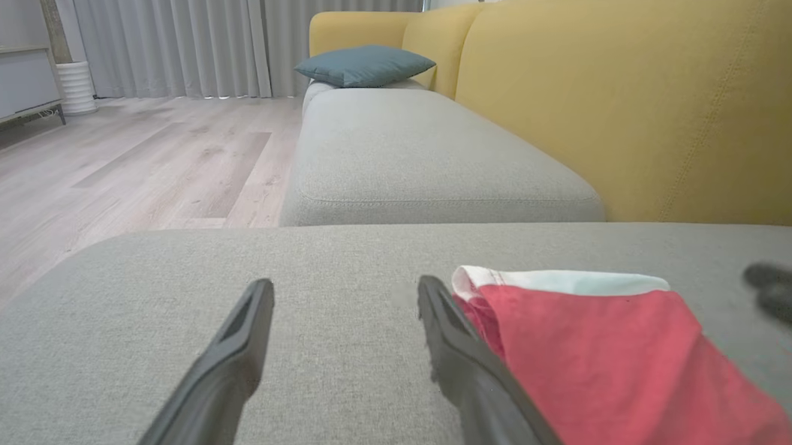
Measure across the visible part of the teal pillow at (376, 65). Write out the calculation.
Actual size ~ 65.5 cm
Edges: (295, 69), (434, 63)
Apparent size = sqrt((434 - 295)**2 + (69 - 63)**2) = 139 px
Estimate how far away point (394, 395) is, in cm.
22.1
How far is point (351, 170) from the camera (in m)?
0.643
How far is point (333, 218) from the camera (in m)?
0.588
